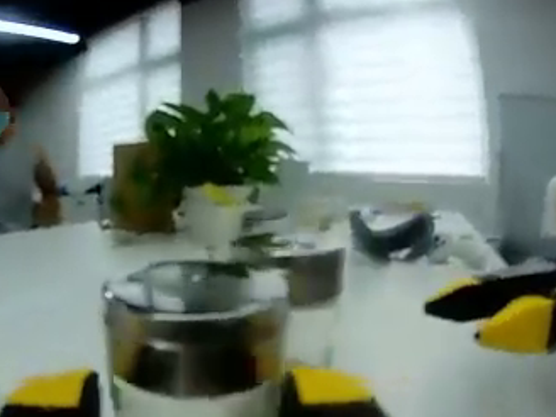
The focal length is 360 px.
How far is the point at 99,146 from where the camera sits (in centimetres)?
358.4

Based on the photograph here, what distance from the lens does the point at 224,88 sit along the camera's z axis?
2729 millimetres

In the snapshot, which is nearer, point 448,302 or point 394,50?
point 448,302

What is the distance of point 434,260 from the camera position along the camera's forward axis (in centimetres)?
62.1

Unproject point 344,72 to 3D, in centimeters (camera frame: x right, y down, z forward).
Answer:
(49.6, -92.1, 228.5)

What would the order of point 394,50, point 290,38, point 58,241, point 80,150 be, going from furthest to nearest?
point 80,150, point 290,38, point 394,50, point 58,241

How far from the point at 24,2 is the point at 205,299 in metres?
4.054

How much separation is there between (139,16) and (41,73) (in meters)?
2.325

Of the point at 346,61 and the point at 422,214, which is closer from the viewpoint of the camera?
the point at 422,214

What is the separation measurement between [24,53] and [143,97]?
103.21 inches

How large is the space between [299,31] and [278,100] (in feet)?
1.844

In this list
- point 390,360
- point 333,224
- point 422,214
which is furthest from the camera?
point 333,224

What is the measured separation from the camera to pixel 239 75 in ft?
8.718

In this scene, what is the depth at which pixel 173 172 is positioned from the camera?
2.657ft

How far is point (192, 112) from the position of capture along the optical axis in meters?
0.827

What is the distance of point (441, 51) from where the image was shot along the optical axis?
1963 millimetres

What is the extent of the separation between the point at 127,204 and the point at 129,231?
0.269ft

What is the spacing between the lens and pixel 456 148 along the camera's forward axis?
199.4 cm

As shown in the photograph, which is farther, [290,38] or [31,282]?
[290,38]

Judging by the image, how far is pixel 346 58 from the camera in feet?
7.444

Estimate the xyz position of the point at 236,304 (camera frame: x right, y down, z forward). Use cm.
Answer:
(-1.0, 2.5, 8.8)

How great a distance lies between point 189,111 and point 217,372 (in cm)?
82.3

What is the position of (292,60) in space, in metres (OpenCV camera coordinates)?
(0.147, -1.080, 2.452)
